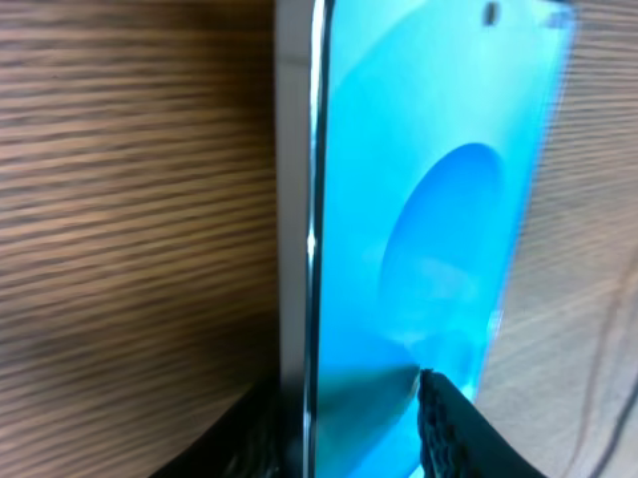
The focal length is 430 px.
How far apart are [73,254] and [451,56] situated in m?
0.07

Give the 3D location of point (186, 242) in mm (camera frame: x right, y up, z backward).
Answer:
(-22, -1, -76)

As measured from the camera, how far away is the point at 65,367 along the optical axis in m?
0.08

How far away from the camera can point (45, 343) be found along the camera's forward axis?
0.240ft

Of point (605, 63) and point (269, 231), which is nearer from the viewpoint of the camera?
point (269, 231)

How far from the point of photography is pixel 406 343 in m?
0.10

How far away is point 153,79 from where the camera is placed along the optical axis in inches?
2.51

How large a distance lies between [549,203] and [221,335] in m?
0.10

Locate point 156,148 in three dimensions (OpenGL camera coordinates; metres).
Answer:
(-0.024, 0.014, -0.068)

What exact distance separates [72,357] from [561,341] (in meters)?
0.16

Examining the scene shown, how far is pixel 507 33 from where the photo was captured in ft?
0.25

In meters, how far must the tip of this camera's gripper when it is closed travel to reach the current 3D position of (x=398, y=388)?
0.01

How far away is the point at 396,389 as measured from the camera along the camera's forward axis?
0.10 meters

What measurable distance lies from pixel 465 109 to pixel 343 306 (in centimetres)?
4.3

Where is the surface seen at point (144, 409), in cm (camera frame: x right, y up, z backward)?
(-3.3, -3.3, -8.6)

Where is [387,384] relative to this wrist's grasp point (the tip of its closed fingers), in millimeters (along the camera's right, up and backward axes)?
(7, 1, -2)

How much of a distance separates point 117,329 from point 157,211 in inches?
0.88

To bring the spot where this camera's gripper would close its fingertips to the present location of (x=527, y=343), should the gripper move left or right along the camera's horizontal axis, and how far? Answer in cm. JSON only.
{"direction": "right", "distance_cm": 6.6}

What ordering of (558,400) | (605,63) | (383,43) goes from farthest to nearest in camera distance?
1. (558,400)
2. (605,63)
3. (383,43)

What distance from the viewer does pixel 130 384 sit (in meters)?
0.08

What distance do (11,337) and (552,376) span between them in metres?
0.18

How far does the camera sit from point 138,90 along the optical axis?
6.4 centimetres

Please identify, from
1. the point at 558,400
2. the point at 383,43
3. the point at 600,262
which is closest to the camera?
the point at 383,43

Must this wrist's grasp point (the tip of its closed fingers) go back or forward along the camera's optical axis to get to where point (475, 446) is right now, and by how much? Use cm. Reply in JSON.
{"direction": "back", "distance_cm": 3.5}

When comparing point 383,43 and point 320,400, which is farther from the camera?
point 320,400

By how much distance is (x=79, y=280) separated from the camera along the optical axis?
0.07 metres

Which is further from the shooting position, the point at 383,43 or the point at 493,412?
the point at 493,412
